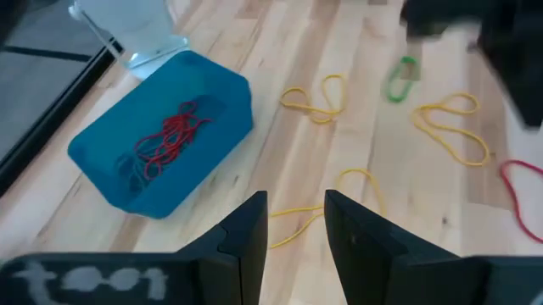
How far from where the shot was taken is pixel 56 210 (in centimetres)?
33.9

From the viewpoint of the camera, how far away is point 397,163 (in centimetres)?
29.4

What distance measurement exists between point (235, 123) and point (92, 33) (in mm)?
2552

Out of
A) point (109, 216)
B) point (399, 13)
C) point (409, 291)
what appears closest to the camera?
point (409, 291)

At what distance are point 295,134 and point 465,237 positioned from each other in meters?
0.20

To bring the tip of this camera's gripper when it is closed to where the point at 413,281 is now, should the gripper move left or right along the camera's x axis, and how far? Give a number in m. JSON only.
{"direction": "right", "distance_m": 0.017}

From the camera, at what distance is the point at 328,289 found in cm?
24.5

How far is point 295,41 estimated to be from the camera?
0.42 meters

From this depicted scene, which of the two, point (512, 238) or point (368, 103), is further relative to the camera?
point (368, 103)

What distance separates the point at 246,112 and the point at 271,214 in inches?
4.69

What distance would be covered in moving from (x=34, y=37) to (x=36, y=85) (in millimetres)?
674

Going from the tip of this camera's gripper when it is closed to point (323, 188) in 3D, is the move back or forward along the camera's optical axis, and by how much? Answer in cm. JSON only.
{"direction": "forward", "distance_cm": 18.5}

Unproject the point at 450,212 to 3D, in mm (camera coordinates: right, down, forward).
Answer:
(169, 54, 260)

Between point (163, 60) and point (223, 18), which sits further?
point (223, 18)

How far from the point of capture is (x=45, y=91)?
192.4cm

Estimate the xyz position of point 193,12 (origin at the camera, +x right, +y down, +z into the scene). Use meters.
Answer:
(-0.153, -0.272, 0.517)

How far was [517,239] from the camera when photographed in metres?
0.24

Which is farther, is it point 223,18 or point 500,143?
point 223,18

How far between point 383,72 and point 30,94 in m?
2.47

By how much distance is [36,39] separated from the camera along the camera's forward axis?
7.571ft

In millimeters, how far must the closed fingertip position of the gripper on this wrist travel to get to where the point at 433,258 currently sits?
58

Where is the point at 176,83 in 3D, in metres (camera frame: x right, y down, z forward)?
(-0.129, -0.095, 0.361)

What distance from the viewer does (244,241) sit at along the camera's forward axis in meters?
0.07

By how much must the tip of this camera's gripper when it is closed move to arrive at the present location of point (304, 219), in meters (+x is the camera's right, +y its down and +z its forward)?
(0.021, 0.047, 0.171)

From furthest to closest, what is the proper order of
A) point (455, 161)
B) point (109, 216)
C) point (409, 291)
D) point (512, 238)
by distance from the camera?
1. point (109, 216)
2. point (455, 161)
3. point (512, 238)
4. point (409, 291)

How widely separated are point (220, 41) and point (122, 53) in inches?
7.29

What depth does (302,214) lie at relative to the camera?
28.4cm
